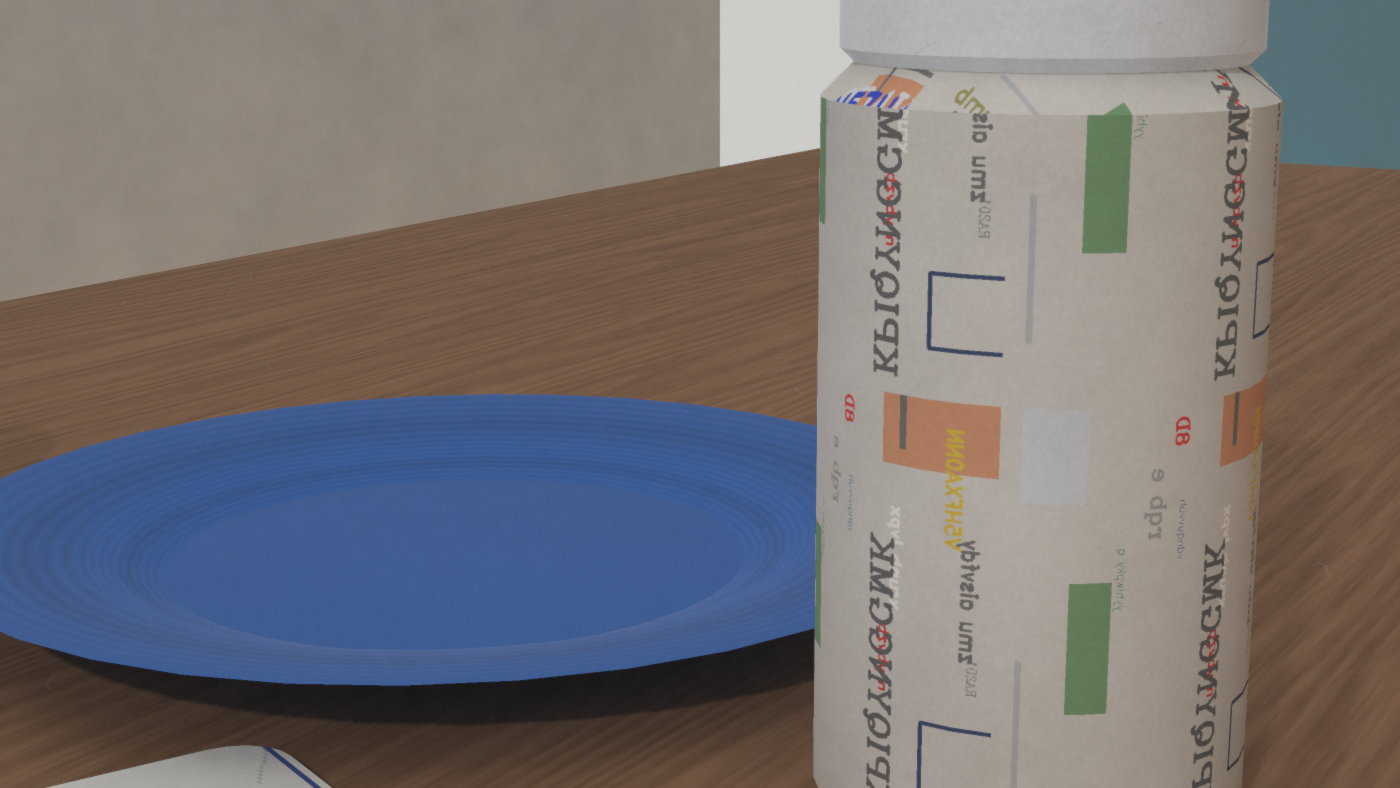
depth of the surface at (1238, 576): 289mm
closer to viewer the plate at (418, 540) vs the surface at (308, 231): the plate at (418, 540)
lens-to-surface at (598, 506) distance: 463mm
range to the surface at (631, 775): 331mm
